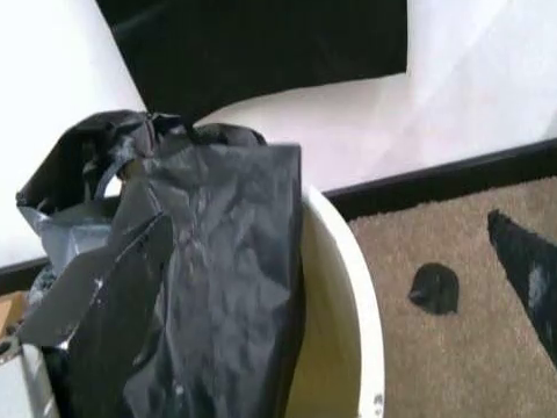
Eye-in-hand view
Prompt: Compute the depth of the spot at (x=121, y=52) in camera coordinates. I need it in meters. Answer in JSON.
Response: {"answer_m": 0.414}

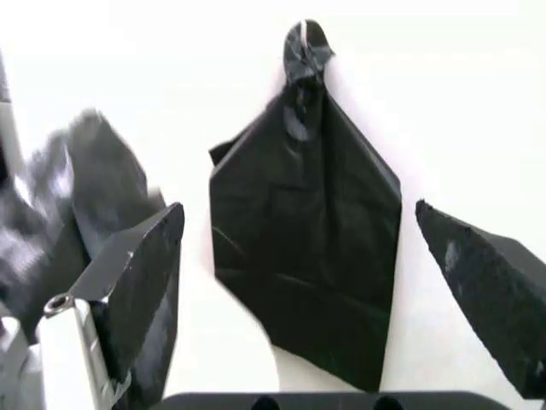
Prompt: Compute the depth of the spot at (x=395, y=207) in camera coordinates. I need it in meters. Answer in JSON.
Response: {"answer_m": 0.368}

